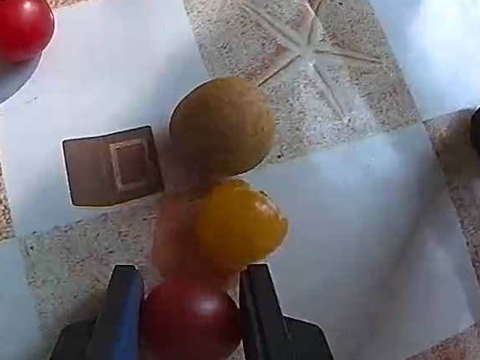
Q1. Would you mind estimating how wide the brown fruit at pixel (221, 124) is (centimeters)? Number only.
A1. 2.4

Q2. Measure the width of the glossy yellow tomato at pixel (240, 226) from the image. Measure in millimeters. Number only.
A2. 21

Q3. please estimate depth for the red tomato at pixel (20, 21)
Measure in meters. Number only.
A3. 0.132

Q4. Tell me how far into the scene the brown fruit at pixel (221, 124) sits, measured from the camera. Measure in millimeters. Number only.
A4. 123

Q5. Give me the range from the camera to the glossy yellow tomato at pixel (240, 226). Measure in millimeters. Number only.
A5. 120

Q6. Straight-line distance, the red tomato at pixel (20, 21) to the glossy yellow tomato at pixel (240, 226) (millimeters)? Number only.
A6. 79

